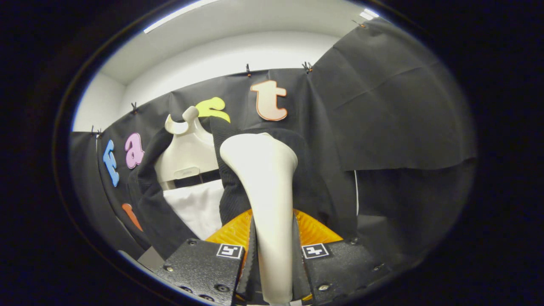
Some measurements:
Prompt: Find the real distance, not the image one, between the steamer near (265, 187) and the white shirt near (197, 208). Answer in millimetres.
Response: 127 mm.

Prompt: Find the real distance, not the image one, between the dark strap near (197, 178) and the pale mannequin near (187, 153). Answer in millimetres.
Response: 50 mm.

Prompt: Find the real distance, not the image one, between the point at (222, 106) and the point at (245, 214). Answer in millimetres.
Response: 657 mm.

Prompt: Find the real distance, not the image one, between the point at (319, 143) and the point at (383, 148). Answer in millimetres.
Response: 440 mm.

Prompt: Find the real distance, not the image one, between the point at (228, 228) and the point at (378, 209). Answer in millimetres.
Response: 845 mm.

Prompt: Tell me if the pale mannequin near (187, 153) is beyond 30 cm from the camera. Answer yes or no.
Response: No.

